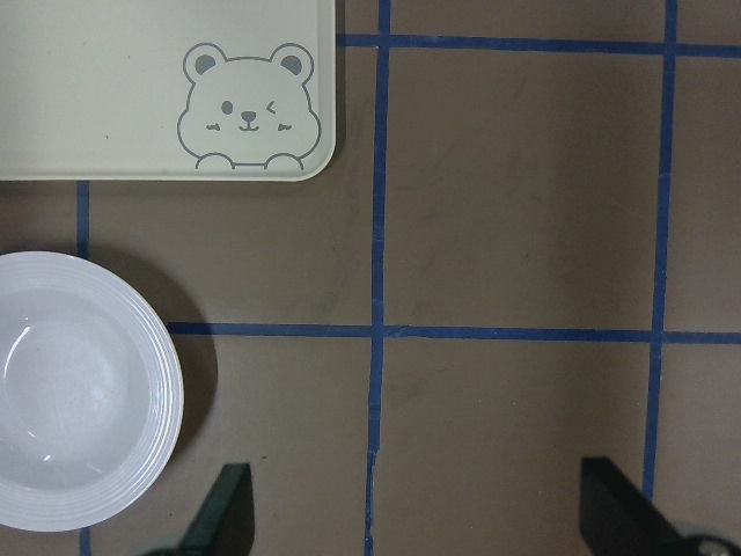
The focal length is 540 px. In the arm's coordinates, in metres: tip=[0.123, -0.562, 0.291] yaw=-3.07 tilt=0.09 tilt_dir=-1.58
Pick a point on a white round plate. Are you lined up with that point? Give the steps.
White round plate: at (90, 379)
Where the gripper would land: (386, 348)
Gap right in the picture ≈ -0.242 m
Gap up in the picture ≈ -0.021 m
Picture right, in the arm's axes = (cos(yaw), sin(yaw)) = (cos(-3.07), sin(-3.07)) = (-0.997, -0.072)
Picture up, in the arm's axes = (-sin(yaw), cos(yaw)) = (0.072, -0.997)
Move = gap right × picture right + gap up × picture up = -0.242 × (-0.997, -0.072) + (-0.021) × (0.072, -0.997) = (0.240, 0.038) m
Goal = tip + move = (0.123, -0.562) + (0.240, 0.038) = (0.363, -0.524) m
Distance to move = √(0.240² + 0.038²) = 0.243 m
Lined up (within 0.02 m)? 0.243 ≥ 0.02, so no
